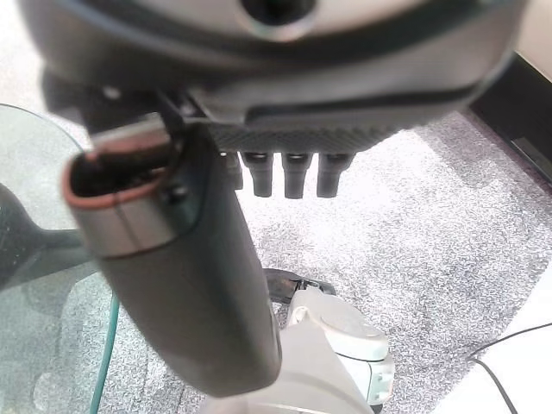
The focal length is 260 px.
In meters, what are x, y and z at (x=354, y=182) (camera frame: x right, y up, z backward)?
(0.190, 0.081, -0.623)

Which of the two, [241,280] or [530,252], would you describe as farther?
[530,252]

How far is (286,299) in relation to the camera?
53.0 centimetres

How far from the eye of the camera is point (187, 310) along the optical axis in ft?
0.207

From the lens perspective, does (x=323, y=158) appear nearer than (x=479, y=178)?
Yes

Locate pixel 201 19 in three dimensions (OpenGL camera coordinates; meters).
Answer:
(-0.012, 0.032, -0.042)

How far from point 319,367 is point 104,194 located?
7.30 inches

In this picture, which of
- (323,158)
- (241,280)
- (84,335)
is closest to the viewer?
(241,280)

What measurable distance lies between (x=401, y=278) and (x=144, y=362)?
0.593 m

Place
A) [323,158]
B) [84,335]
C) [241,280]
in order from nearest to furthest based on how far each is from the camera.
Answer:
[241,280] → [323,158] → [84,335]

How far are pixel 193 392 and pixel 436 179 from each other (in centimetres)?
72.5

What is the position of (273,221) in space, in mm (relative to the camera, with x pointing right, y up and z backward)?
(-3, -12, -608)

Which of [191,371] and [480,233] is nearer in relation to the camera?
[191,371]

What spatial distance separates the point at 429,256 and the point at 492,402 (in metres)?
0.317

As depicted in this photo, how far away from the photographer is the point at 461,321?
565mm

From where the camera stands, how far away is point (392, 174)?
626mm

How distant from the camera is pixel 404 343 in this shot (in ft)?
1.831

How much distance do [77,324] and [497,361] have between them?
91.9 centimetres

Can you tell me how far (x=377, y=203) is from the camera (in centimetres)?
61.3

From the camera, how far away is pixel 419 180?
62.3cm

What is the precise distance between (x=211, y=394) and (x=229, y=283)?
4.9 centimetres

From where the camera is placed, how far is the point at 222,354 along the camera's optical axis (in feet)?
0.245

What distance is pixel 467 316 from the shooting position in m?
0.566
